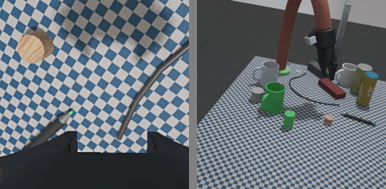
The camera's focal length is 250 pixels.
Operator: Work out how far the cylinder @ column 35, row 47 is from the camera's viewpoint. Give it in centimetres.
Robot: 24.4
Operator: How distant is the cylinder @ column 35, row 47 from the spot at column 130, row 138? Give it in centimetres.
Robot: 14.3
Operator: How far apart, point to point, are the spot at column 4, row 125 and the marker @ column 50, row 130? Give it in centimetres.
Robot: 6.9
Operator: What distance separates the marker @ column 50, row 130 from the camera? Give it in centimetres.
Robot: 29.1
